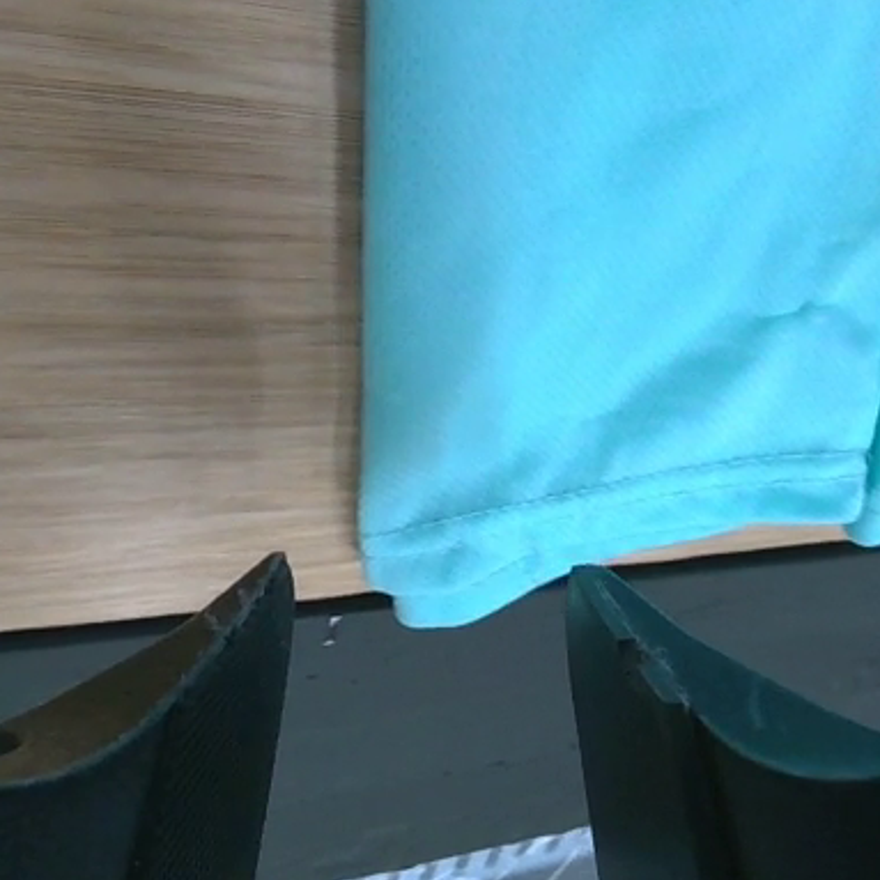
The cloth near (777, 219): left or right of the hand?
Confirmed: right.
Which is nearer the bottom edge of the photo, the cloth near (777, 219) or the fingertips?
The fingertips are closer to the bottom edge than the cloth near (777, 219).
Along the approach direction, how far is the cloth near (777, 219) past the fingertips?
Something like 2.5 inches.
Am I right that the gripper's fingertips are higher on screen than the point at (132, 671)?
Yes.
